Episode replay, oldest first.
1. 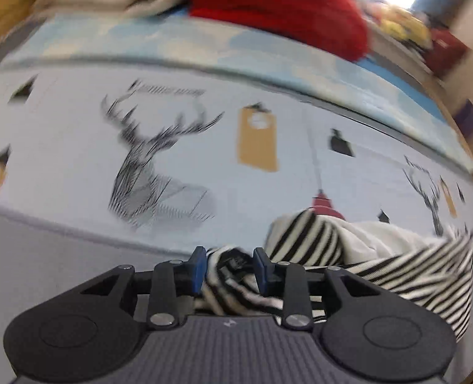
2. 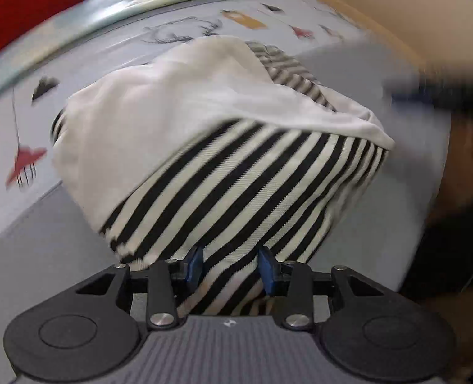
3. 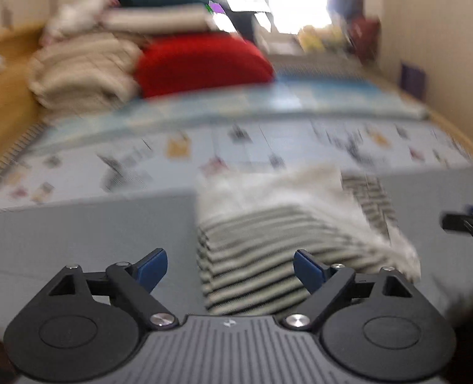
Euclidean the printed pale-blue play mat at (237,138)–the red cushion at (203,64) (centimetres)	46
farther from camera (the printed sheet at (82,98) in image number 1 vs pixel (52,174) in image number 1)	printed sheet at (82,98) in image number 1
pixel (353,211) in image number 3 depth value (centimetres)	33
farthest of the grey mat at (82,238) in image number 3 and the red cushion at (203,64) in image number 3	red cushion
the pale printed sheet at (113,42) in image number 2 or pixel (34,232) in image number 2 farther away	pale printed sheet at (113,42) in image number 2
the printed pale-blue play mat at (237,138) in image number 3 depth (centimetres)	67
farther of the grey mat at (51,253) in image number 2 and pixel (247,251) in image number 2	grey mat at (51,253) in image number 2
